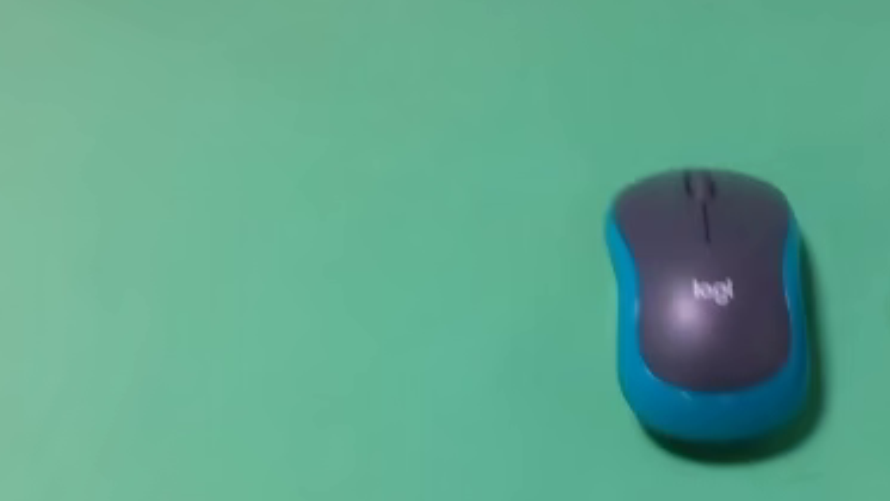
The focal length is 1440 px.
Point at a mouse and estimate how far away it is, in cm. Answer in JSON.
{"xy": [707, 313], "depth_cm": 40.3}
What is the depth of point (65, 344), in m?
0.438
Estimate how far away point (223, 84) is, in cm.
49.5
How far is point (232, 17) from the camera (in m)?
0.511
